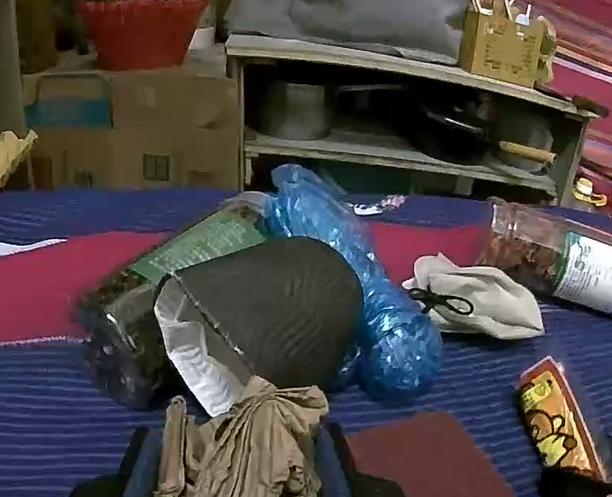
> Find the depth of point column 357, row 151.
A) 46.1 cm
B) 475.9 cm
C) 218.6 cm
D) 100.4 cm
D)
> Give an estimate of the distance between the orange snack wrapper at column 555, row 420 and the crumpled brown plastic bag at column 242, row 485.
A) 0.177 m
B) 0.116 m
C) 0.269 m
A)
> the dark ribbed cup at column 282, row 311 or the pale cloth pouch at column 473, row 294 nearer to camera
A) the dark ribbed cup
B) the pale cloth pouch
A)
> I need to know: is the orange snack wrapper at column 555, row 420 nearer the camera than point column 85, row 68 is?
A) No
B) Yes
B)
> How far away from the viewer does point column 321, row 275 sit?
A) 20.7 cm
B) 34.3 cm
A)
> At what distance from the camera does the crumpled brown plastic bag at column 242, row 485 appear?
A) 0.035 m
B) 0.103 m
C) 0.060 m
B)
